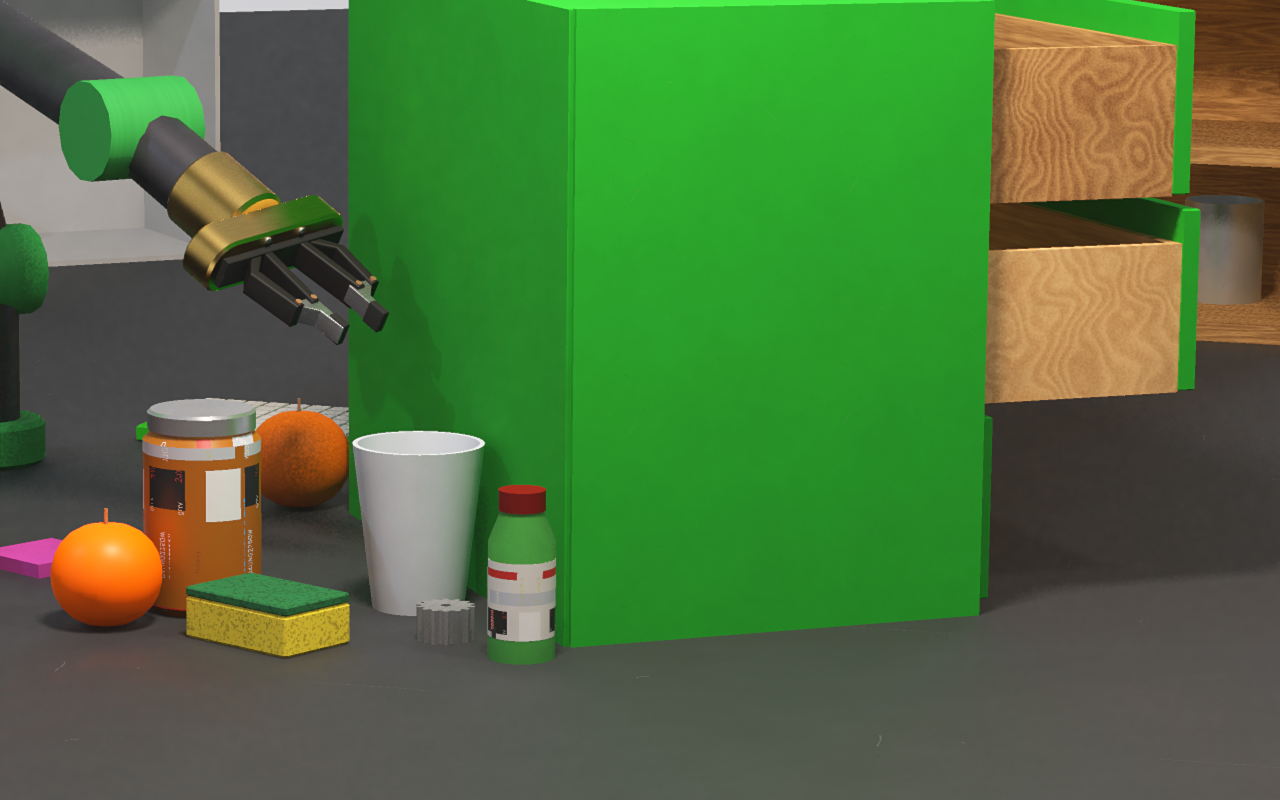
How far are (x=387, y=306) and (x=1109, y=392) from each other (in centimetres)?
52.9

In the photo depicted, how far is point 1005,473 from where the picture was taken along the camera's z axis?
10.682 ft

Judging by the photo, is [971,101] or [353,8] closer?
[971,101]

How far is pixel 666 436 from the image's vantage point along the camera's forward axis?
2.66 meters

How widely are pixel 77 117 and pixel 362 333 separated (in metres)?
0.27

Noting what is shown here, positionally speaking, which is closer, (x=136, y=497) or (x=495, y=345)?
(x=495, y=345)

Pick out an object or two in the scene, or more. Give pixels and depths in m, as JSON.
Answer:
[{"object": "bottle", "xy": [521, 579], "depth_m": 2.599}, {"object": "jar", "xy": [201, 494], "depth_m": 2.707}]

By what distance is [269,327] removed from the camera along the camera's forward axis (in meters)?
3.94

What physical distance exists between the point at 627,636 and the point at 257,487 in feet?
0.88

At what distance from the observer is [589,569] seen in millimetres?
2652

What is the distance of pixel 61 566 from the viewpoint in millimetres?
2676

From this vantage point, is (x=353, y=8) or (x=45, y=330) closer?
(x=353, y=8)

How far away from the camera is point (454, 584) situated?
9.008ft

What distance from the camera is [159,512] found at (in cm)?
271.8

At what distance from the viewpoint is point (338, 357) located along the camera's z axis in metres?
3.77

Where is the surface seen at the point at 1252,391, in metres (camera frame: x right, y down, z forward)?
(0.537, -0.007, 3.646)

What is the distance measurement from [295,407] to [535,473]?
2.479 ft

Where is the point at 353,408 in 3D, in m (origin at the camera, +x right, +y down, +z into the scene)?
(-0.210, 0.006, 3.049)
